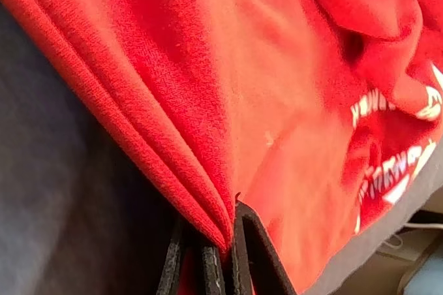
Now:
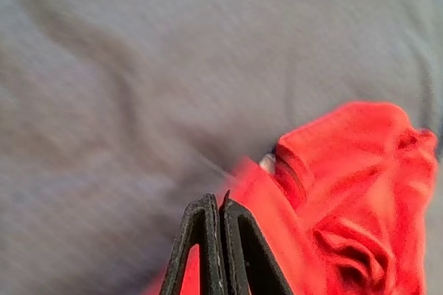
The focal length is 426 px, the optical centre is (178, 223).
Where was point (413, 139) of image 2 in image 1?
out of view
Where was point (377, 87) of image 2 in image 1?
out of view
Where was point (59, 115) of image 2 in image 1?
out of view
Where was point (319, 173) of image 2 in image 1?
out of view
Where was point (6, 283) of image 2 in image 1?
out of view
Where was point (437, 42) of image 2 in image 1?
out of view
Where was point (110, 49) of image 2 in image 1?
out of view
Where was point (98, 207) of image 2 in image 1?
out of view
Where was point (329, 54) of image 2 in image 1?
out of view
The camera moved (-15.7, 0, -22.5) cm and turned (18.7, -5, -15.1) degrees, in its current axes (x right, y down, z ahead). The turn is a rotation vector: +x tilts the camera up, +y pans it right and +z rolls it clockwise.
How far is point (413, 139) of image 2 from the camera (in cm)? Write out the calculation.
In image 1: out of view, so can't triangulate
Depth ≈ 34.2 cm
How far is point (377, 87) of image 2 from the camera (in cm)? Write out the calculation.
In image 1: out of view, so can't triangulate
Depth ≈ 34.3 cm
